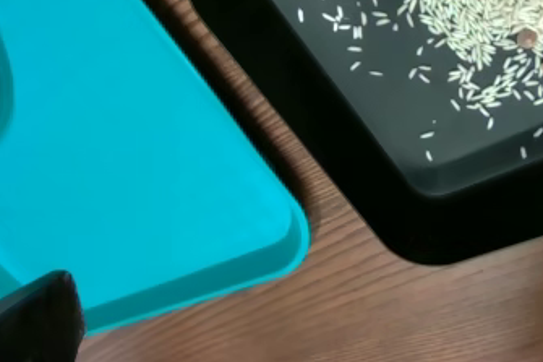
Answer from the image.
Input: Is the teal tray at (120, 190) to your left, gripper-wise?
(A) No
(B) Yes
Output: B
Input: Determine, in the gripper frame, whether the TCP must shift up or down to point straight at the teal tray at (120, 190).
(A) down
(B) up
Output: A
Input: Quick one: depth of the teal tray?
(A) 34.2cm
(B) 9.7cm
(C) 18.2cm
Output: A
